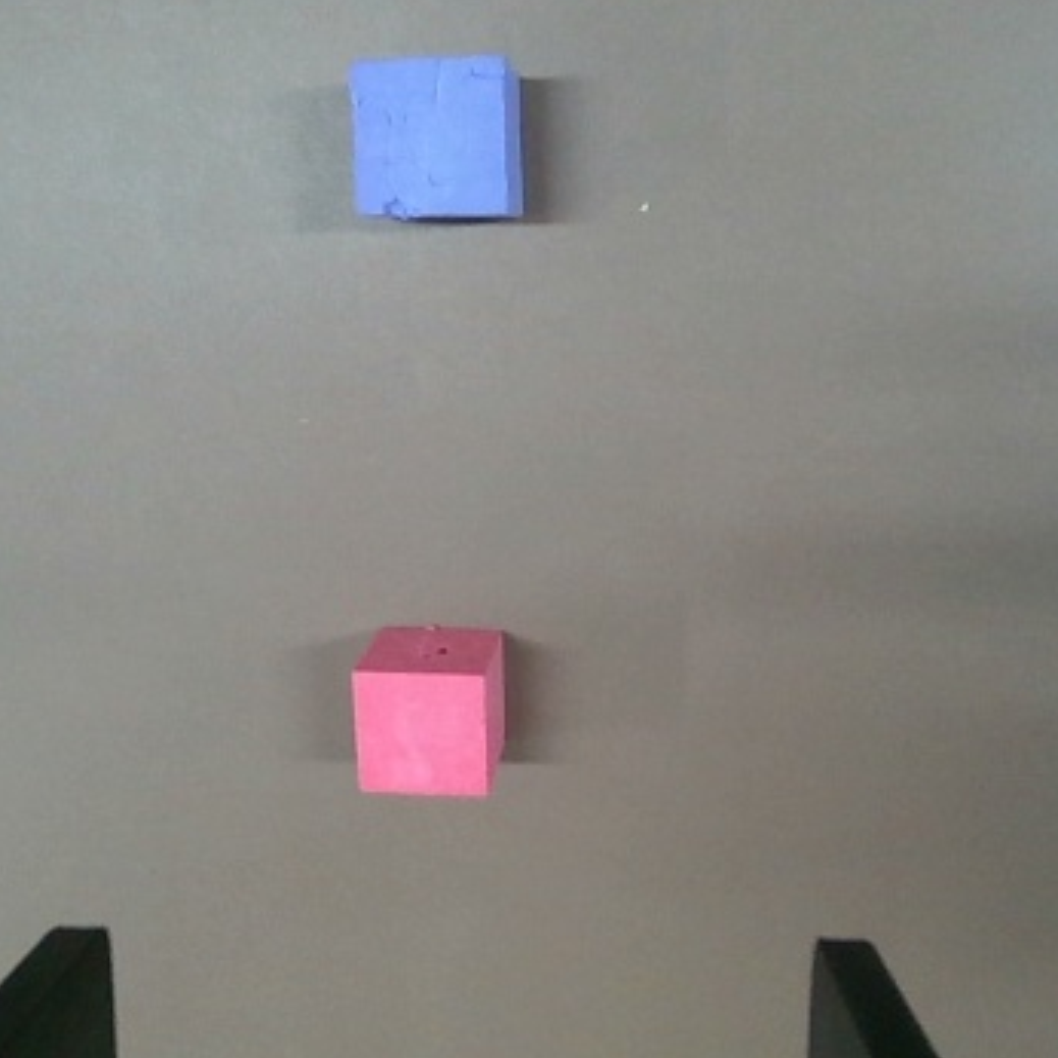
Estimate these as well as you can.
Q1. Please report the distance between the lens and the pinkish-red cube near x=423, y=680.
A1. The pinkish-red cube near x=423, y=680 sits about 20.5 inches away.

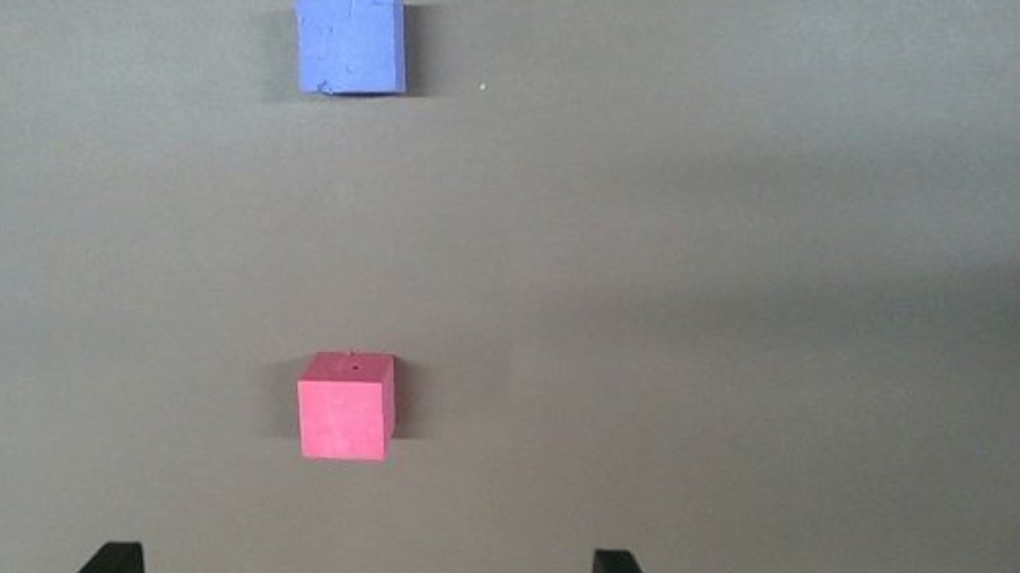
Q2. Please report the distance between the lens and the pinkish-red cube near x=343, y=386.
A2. The pinkish-red cube near x=343, y=386 sits about 20.7 inches away.

